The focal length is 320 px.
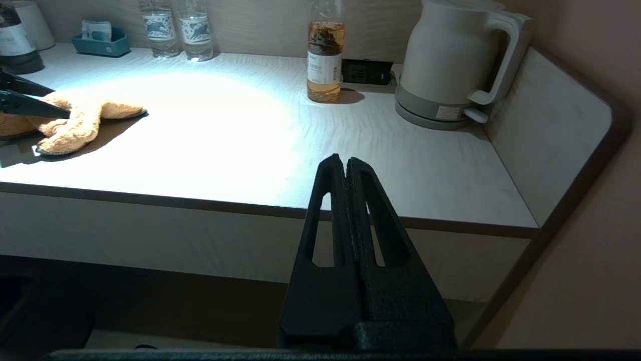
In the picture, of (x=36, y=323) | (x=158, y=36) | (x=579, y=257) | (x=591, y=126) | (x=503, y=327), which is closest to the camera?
(x=591, y=126)

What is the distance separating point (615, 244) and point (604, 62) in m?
0.19

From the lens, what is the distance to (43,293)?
2.916 feet

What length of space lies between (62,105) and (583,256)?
27.48 inches

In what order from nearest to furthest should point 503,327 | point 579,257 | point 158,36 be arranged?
point 579,257 → point 503,327 → point 158,36

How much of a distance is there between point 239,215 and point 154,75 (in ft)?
1.49

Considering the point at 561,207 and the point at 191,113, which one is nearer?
the point at 561,207

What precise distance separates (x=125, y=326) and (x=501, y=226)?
1.15m

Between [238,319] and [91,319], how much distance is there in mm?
483

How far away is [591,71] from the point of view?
13.87 inches

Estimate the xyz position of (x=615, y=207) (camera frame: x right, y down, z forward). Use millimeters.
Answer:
(296, 27, 323)

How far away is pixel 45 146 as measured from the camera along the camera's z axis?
43.5 cm

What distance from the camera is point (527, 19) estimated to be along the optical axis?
41.2 centimetres

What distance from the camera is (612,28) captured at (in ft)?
1.08

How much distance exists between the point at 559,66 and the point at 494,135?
0.490ft

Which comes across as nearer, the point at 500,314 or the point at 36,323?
the point at 500,314

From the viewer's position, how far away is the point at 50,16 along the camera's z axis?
2.559 ft

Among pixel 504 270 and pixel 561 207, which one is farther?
pixel 504 270

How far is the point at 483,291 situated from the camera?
49.0 cm

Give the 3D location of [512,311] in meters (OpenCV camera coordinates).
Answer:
(0.289, 0.200, 0.489)

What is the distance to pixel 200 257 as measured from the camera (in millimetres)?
470

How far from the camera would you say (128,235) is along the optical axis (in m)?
0.45

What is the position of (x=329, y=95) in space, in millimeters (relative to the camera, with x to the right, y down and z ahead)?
(12, -160, 603)
